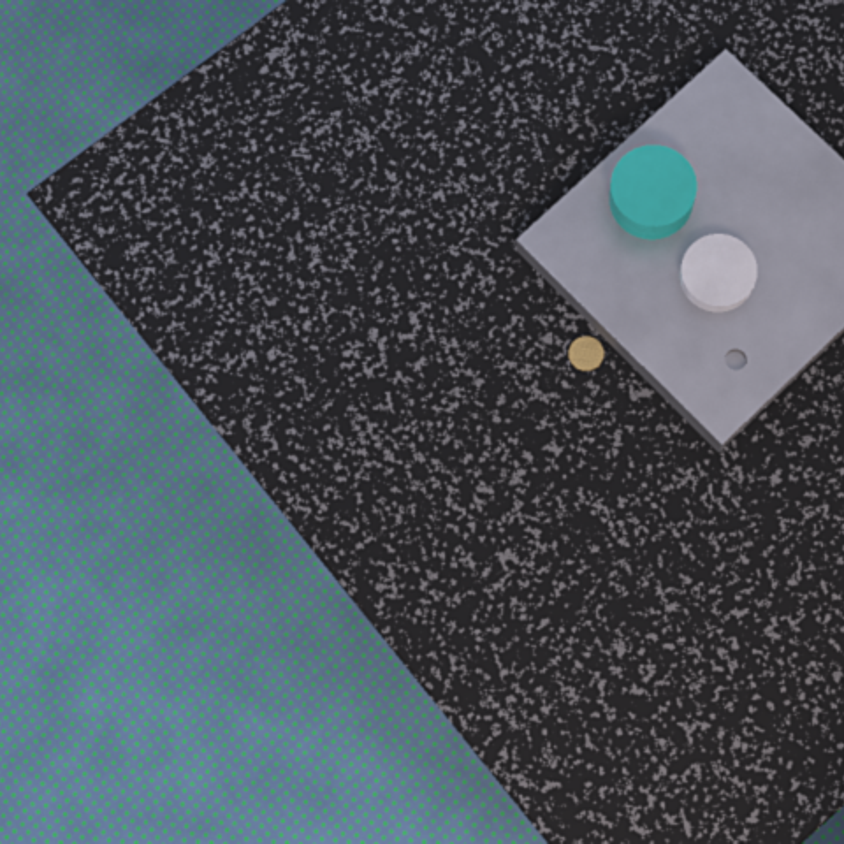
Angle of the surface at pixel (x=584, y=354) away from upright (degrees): 90
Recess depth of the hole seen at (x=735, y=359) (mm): 6
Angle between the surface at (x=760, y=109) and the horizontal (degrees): 0
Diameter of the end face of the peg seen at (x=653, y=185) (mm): 52
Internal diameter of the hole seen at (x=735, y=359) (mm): 13
